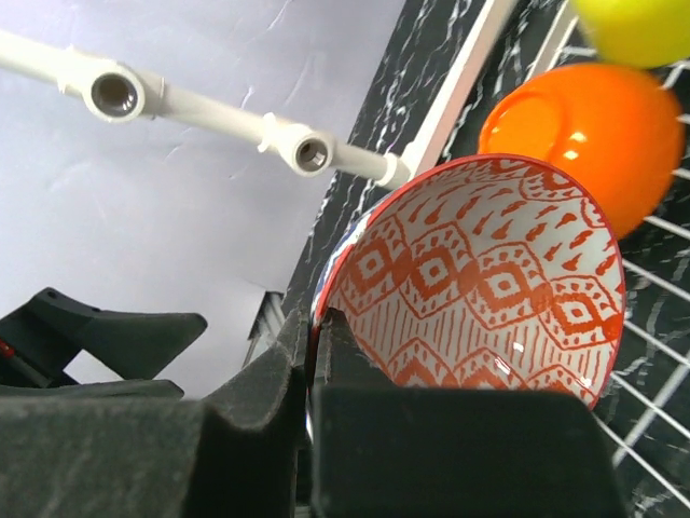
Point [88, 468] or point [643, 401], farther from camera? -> point [643, 401]
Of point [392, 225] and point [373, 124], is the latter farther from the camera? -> yes
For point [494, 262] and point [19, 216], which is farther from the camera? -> point [19, 216]
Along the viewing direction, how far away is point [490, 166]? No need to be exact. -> about 15 cm
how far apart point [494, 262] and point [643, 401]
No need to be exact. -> about 17 cm
